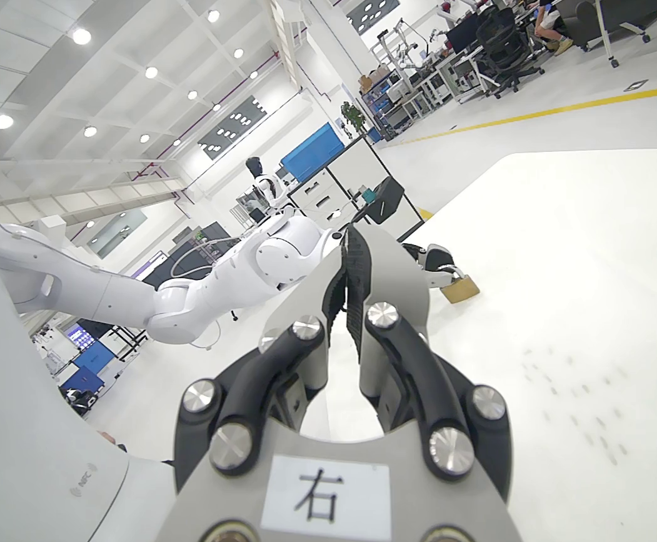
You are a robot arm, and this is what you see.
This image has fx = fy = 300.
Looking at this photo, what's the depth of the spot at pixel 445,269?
41.4 centimeters
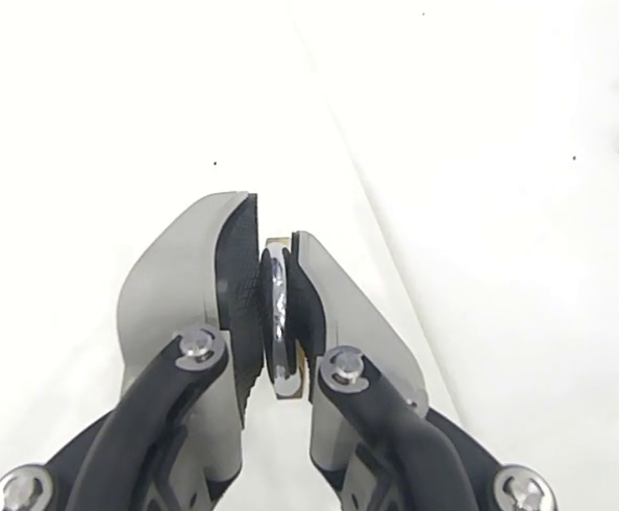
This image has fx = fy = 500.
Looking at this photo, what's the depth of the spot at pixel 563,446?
17.0 centimeters
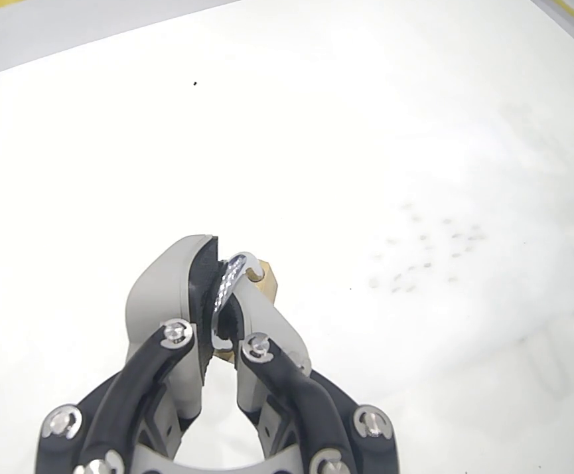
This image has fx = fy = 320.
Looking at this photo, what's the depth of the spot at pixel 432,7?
45.3 centimeters
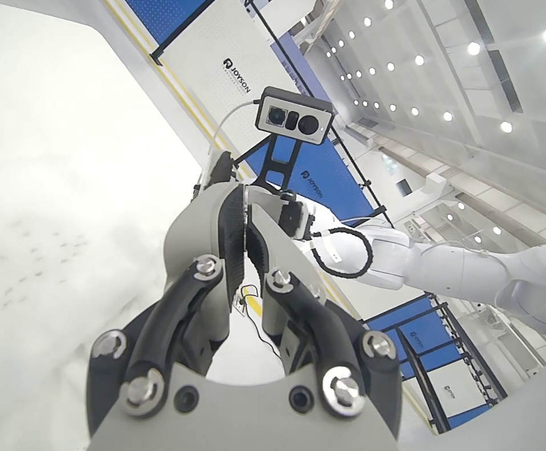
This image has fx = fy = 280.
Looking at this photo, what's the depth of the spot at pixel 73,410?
21.3 centimeters
